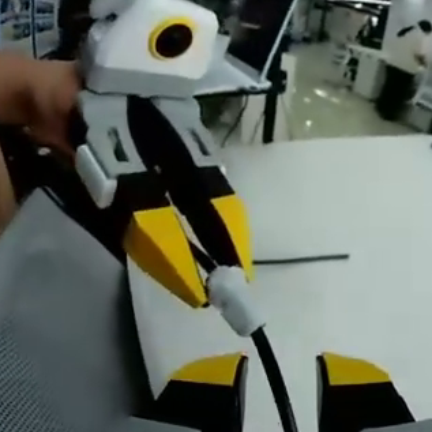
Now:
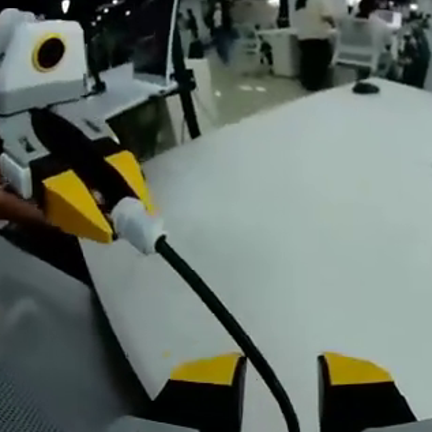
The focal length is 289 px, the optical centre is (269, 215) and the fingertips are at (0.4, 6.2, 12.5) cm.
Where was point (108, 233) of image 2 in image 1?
[200, 300]
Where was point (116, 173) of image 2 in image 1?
[221, 225]
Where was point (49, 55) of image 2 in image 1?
[171, 43]
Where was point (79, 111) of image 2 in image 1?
[187, 115]
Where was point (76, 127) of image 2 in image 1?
[183, 141]
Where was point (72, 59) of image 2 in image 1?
[196, 54]
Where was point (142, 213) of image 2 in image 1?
[244, 288]
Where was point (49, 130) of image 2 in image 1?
[149, 135]
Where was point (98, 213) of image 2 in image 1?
[197, 273]
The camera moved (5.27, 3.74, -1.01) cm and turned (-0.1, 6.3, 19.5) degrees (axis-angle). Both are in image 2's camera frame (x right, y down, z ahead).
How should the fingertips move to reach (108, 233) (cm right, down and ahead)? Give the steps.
Same point in image 1: (200, 300)
Lens distortion: too large to triangulate
Depth: about 13.2 cm
Right of the camera: about -8.3 cm
Down from the camera: about 0.9 cm
Offset = (right, down, depth) - fingertips = (-8.3, 0.9, 13.2) - (0.4, 6.2, 12.5) = (-8.7, -5.3, 0.7) cm
If I closed now, would that point be between the fingertips? no
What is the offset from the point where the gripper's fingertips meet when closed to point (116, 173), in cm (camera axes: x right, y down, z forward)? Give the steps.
Same point in image 1: (221, 225)
Lens distortion: too large to triangulate
Depth: about 15.2 cm
Right of the camera: about -9.0 cm
Down from the camera: about -2.5 cm
Offset = (right, down, depth) - fingertips = (-9.0, -2.5, 15.2) - (0.4, 6.2, 12.5) = (-9.4, -8.7, 2.7) cm
If I closed now, would that point be between the fingertips? no
